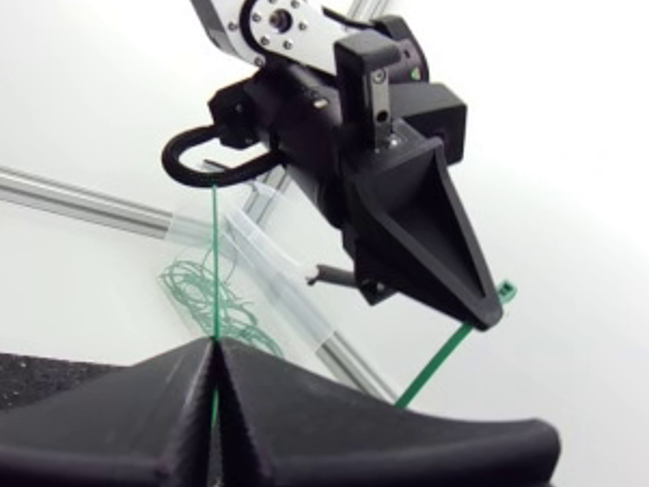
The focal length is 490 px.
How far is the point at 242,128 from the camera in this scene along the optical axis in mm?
298

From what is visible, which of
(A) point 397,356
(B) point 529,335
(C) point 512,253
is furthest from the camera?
(A) point 397,356

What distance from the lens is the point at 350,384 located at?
0.721 metres

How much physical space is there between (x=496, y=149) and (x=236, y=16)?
54.9cm

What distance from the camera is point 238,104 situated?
29.5 cm

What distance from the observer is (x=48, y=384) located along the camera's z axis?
36.2cm

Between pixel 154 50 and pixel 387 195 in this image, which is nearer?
pixel 387 195

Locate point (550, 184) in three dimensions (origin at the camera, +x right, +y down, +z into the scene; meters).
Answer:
(0.320, -0.077, 0.631)

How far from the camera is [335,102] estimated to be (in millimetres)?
261

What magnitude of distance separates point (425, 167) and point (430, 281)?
2.02 inches

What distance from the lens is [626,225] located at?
551 millimetres

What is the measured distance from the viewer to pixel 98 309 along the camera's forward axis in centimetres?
53.1

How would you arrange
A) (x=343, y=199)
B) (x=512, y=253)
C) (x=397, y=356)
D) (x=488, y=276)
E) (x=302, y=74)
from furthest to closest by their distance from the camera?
(x=397, y=356) → (x=512, y=253) → (x=302, y=74) → (x=343, y=199) → (x=488, y=276)

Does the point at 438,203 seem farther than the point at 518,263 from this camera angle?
No

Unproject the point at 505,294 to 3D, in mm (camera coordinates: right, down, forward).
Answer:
(80, 22, 203)

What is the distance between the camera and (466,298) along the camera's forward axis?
0.631ft

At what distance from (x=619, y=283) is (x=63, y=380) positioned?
0.635m

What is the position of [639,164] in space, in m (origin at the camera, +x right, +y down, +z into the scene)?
(0.424, -0.094, 0.547)

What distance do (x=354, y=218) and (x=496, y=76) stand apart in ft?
1.985

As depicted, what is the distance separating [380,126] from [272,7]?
94 millimetres

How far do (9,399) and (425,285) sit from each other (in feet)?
1.079

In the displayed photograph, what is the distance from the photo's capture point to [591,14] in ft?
1.983

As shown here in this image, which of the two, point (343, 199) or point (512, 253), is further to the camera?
point (512, 253)
